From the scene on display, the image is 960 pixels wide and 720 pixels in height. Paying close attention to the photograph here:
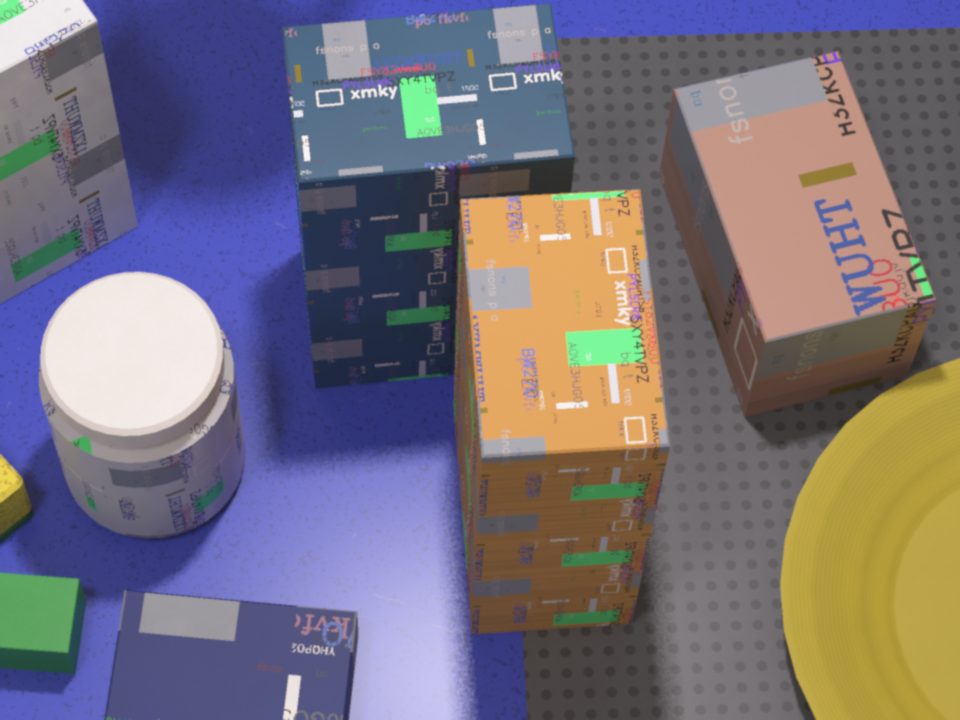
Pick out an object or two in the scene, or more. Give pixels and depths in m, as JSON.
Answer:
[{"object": "box", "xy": [556, 408], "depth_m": 0.881}]

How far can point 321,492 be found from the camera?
1.055m

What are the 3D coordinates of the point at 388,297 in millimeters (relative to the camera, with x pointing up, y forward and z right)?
(24, 1007, -35)

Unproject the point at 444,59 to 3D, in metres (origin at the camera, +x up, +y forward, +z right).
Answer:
(0.107, 0.941, -0.013)

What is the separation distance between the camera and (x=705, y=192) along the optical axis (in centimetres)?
104.6

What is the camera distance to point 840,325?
39.97 inches

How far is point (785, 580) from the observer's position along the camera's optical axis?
1.024 metres

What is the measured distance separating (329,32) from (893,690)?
331 mm

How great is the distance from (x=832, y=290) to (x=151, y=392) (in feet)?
0.867

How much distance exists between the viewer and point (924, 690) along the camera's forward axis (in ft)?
3.349

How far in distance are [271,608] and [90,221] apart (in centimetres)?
18.5

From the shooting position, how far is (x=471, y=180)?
933mm

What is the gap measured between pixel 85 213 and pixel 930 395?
0.348m

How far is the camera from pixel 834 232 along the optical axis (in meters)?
1.030

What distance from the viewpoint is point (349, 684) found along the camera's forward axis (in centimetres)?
99.6

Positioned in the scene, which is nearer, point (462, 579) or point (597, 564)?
point (597, 564)

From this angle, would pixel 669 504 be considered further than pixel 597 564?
Yes
